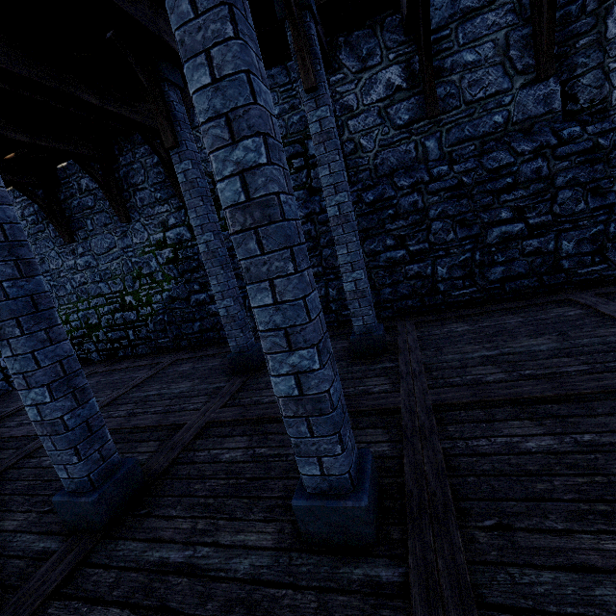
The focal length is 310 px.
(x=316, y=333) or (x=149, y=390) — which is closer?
(x=316, y=333)

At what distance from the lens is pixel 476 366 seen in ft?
13.3

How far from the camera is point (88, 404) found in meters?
2.92

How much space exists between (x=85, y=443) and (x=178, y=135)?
4.73m

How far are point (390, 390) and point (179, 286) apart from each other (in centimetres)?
710

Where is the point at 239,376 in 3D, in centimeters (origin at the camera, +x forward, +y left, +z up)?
(571, 128, -128)

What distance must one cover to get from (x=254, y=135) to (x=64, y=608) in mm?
3462

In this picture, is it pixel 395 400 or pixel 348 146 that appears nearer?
pixel 395 400

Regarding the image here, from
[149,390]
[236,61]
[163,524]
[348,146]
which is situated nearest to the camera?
[236,61]

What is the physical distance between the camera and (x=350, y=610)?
1.77m

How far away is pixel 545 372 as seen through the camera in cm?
355

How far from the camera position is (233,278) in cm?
584

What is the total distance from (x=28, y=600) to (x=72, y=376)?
1.65 meters

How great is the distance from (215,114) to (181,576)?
3075mm

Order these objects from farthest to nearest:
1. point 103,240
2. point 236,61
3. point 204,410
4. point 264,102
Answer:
point 103,240, point 204,410, point 264,102, point 236,61

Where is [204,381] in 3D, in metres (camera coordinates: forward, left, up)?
(6.02, 2.02, -1.44)

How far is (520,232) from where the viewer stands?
5.96 metres

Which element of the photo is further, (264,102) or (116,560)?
(116,560)

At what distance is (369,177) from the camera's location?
6.82 meters

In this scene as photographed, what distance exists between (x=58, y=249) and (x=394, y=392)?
36.5ft

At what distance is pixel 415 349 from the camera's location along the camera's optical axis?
4938 mm

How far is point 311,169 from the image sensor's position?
7199mm

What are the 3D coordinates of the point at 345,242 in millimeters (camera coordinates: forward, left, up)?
(4902, -590, 1049)
